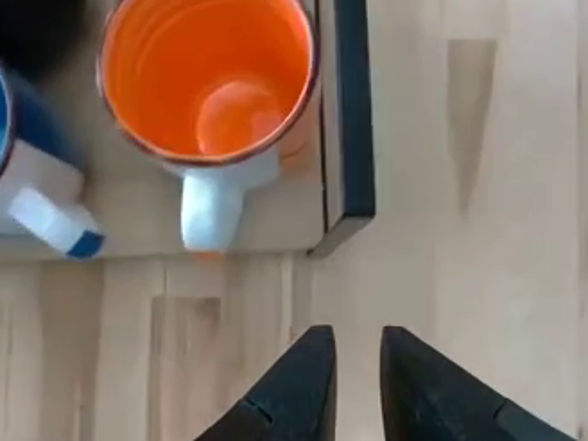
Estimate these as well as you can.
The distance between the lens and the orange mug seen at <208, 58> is 30 centimeters.
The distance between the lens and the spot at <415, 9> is 38 centimeters.
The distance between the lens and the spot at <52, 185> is 26 centimeters.
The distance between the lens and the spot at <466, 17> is 38 centimeters.
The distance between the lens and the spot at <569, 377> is 34 centimeters.
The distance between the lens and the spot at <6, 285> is 37 centimeters.
